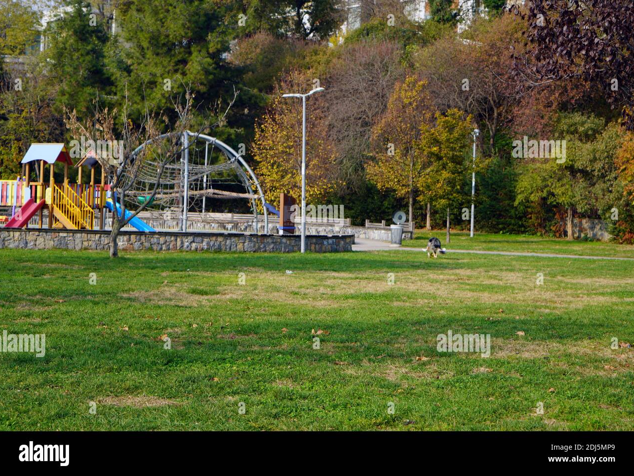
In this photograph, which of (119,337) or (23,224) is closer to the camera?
(119,337)

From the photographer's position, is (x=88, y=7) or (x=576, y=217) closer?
(x=576, y=217)

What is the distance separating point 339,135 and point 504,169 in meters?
11.4

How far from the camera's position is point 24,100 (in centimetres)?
4763

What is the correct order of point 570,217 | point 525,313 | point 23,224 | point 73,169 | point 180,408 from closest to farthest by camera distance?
1. point 180,408
2. point 525,313
3. point 23,224
4. point 570,217
5. point 73,169

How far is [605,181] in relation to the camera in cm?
3778

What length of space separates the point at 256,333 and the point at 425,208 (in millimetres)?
40692

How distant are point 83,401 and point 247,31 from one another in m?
52.9

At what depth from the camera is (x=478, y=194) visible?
45.8 m

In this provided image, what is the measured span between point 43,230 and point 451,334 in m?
18.1

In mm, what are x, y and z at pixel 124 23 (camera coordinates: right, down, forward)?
(-14484, -16147, 52469)

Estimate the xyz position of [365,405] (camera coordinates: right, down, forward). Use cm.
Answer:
(43, 149, 621)

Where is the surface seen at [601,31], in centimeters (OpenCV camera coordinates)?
(415, -301, 1017)

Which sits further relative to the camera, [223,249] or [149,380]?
[223,249]

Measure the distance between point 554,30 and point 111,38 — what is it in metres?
50.0

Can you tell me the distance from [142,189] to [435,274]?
1278 inches

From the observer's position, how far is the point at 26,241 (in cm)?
2370

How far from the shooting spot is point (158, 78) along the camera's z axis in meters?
49.4

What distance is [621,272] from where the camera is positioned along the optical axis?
67.3ft

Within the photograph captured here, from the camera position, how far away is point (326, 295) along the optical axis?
13.7 metres

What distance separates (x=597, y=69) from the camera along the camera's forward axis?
10125 millimetres

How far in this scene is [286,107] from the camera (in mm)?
49000

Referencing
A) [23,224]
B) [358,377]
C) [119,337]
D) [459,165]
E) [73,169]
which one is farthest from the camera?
[73,169]
